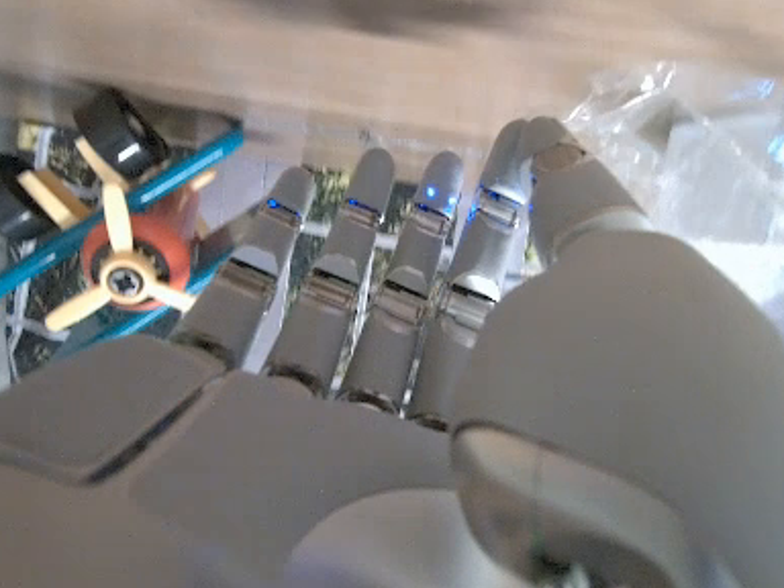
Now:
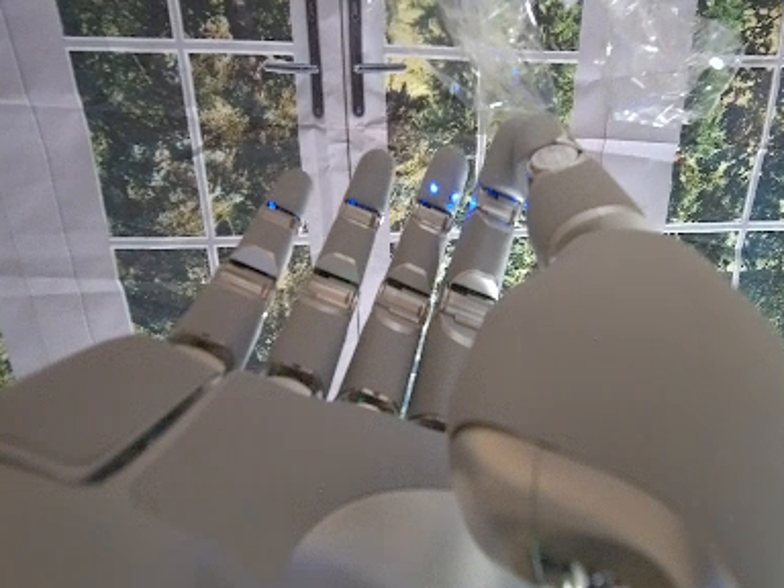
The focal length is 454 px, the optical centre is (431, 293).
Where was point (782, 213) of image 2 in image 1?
out of view
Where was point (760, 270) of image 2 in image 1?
out of view
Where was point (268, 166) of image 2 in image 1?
hidden
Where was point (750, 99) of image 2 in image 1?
out of view
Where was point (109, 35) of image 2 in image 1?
[325, 224]
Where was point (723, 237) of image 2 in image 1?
out of view
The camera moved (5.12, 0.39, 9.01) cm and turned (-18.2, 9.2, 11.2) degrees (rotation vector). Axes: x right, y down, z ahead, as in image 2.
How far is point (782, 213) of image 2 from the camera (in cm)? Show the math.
Match in image 1: out of view, so can't triangulate
Depth ≈ 64.6 cm
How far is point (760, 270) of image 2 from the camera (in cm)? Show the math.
Match in image 1: out of view, so can't triangulate
Depth ≈ 67.1 cm
